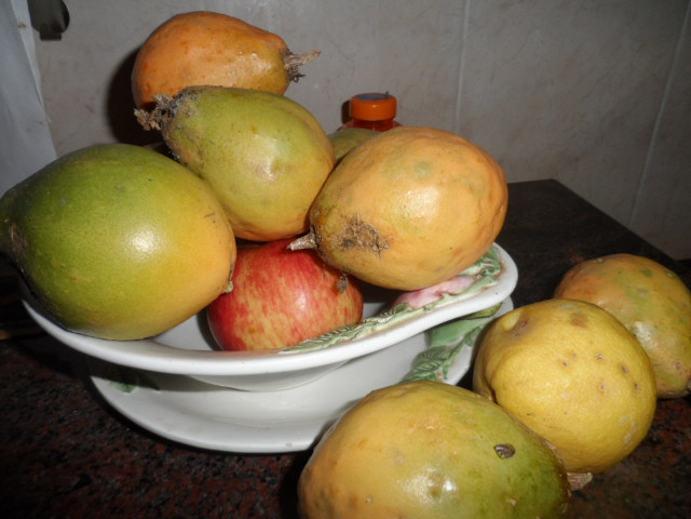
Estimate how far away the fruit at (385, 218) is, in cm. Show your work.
Edges: (332, 171), (494, 242)
True span ≈ 9.8 cm
Span in the image = √((494 - 332)² + (242 - 171)²) = 177 px
Focal length ≈ 480 px
Distance from the camera = focal length × true span / span in the image = 480 × 9.8 / 177 = 26.6 cm
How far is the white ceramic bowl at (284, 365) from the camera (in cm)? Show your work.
Edges: (35, 323), (517, 277)
True span ≈ 30.9 cm
Span in the image = √((517 - 35)² + (323 - 277)²) = 484 px
Distance from the camera = focal length × true span / span in the image = 480 × 30.9 / 484 = 30.6 cm
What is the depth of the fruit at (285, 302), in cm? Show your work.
Edges: (208, 306), (363, 306)
True span ≈ 7.7 cm
Span in the image = 363 - 208 = 155 px
Distance from the camera = focal length × true span / span in the image = 480 × 7.7 / 155 = 23.8 cm
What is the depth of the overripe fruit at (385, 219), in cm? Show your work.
Edges: (330, 172), (492, 245)
True span ≈ 9.8 cm
Span in the image = √((492 - 330)² + (245 - 172)²) = 178 px
Distance from the camera = focal length × true span / span in the image = 480 × 9.8 / 178 = 26.4 cm
